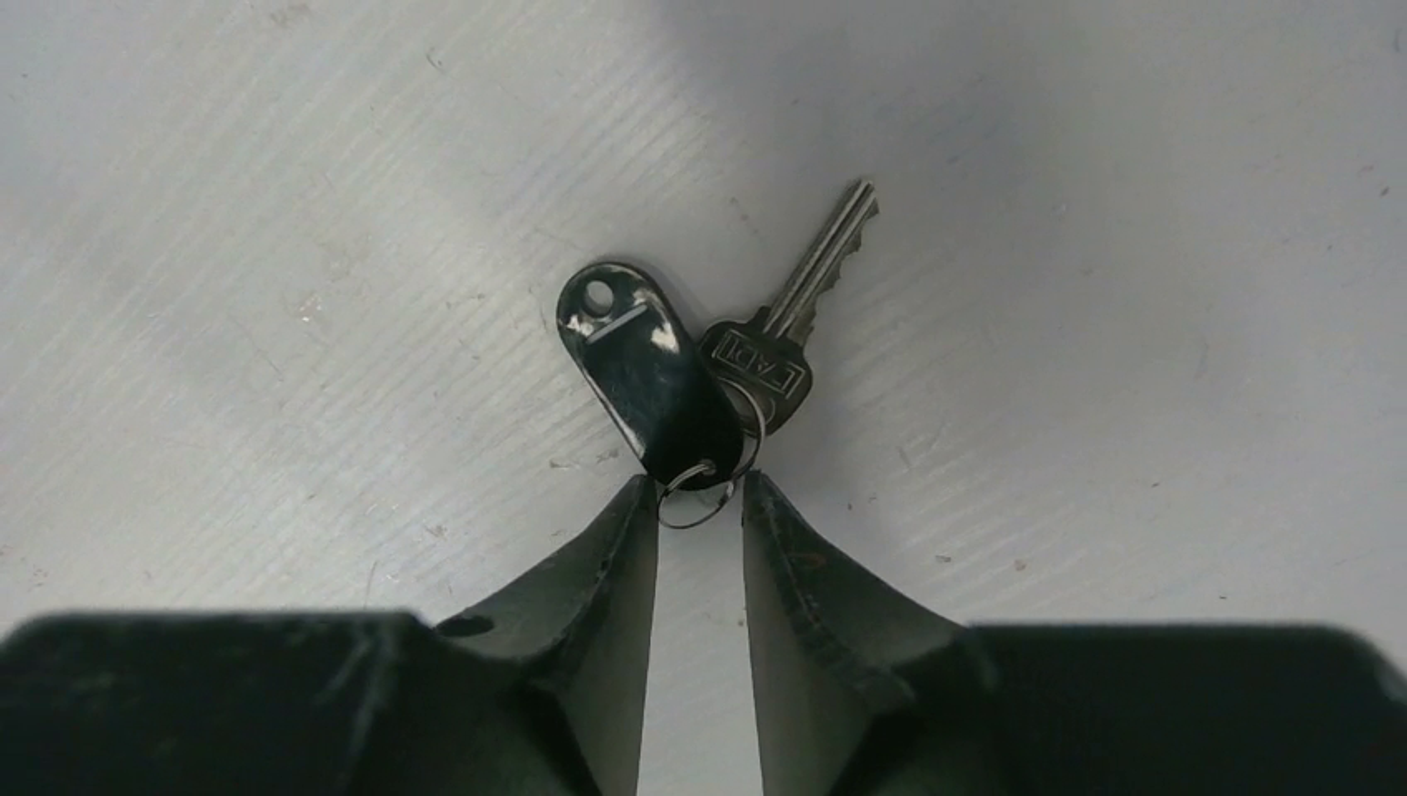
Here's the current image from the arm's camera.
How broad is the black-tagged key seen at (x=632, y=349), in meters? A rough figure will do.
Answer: Roughly 0.02 meters.
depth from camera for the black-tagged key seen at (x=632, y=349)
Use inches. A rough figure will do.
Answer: Estimated at 5 inches.
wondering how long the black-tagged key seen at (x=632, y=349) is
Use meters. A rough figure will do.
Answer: Maybe 0.05 meters.
